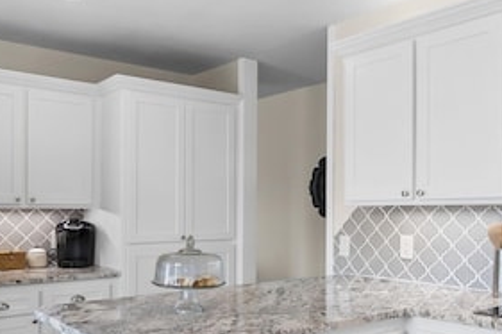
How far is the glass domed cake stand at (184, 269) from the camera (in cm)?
195.8
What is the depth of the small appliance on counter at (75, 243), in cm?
378.7
